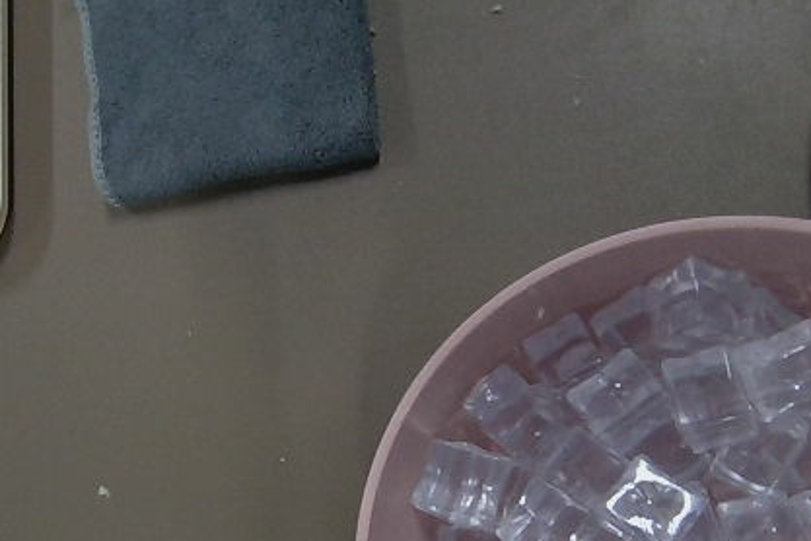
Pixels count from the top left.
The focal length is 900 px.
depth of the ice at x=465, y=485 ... 28.6 cm.
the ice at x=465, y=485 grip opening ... 2.8 cm.
